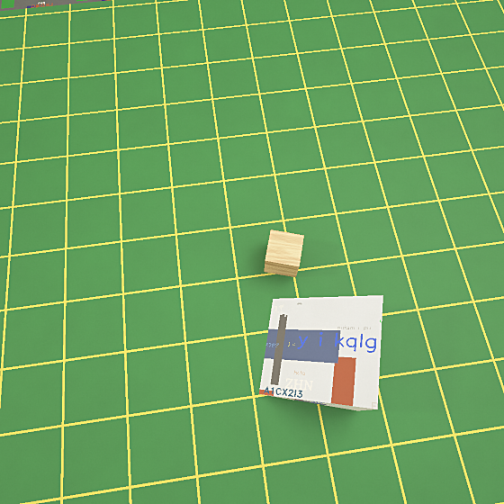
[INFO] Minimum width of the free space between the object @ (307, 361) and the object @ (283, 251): 0.023 m
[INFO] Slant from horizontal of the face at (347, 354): 35 degrees
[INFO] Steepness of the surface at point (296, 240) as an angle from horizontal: 0 degrees
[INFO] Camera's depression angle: 69 degrees
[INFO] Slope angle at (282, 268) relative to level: 90 degrees
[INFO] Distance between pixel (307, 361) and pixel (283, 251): 0.093 m
